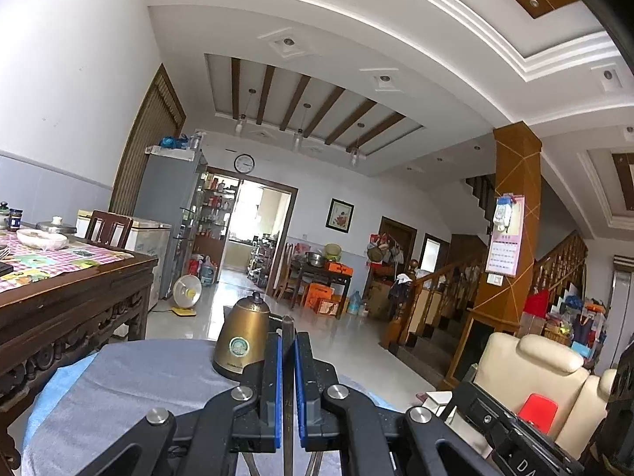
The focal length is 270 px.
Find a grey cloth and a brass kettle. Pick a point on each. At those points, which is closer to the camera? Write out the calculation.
Grey cloth: pixel (131, 378), depth: about 50.9 cm
Brass kettle: pixel (240, 345), depth: about 65.8 cm
Comparison: 50.9 < 65.8
Closer to the camera: grey cloth
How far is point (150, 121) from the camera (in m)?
2.457
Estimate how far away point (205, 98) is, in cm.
306.9
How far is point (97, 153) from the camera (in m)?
1.677
